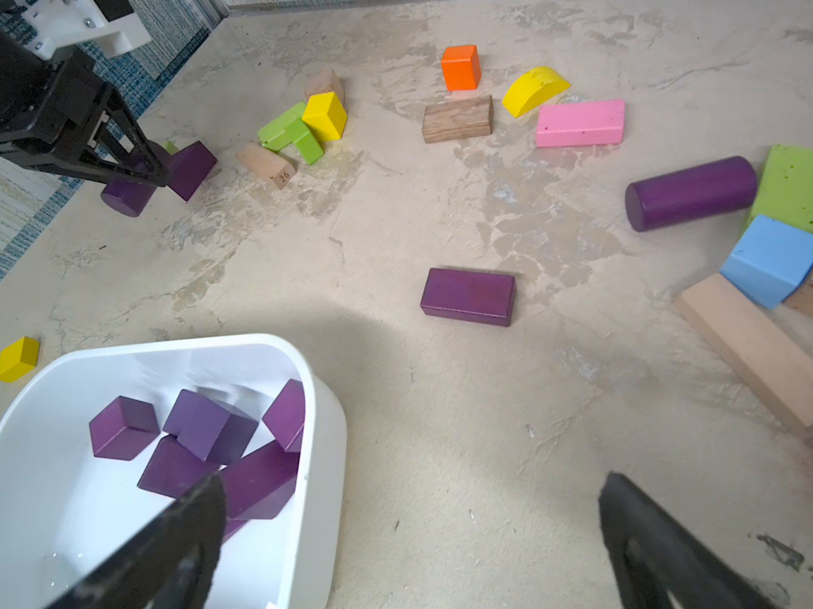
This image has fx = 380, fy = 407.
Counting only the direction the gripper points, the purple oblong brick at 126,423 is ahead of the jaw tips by 13.8 cm.
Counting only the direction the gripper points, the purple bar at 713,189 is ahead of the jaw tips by 16.0 cm.
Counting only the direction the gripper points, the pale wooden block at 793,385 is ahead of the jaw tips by 8.0 cm.
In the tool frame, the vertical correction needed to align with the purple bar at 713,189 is 3.5 cm up.
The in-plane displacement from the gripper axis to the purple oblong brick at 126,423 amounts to 20.6 cm to the left and 11.6 cm down.
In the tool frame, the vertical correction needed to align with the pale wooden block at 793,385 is 3.2 cm down.
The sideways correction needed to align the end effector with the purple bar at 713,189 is 17.2 cm to the right.
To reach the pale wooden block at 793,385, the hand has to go right.
